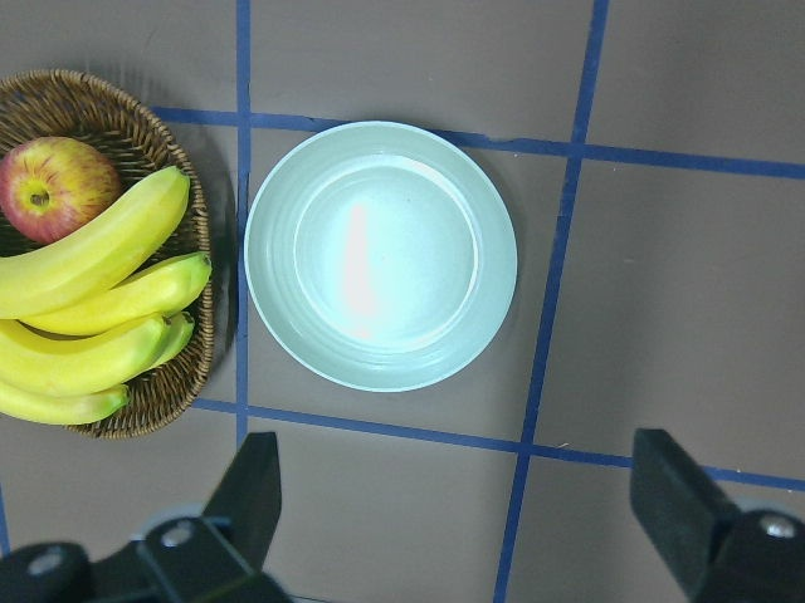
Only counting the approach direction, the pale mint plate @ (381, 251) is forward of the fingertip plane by twenty-eight centimetres.
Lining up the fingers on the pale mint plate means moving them four centimetres to the left and two centimetres up.
